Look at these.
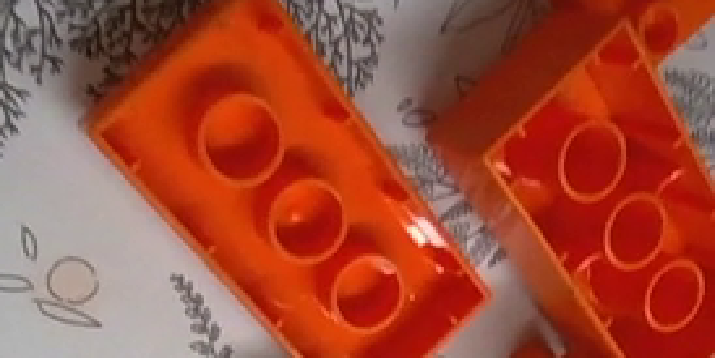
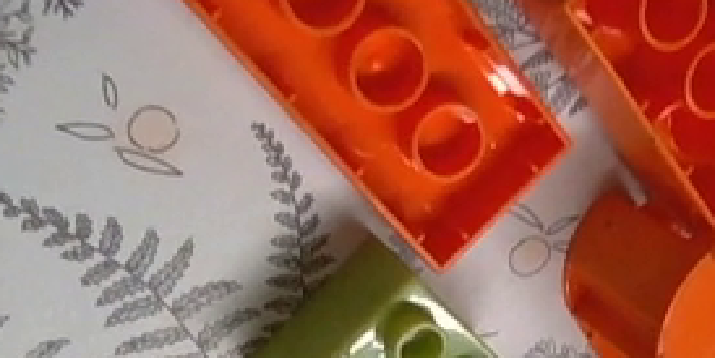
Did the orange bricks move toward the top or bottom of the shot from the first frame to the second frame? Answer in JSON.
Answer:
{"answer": "top"}
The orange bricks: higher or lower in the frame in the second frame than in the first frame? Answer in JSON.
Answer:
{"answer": "higher"}
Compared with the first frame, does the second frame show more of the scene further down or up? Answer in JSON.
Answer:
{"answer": "down"}
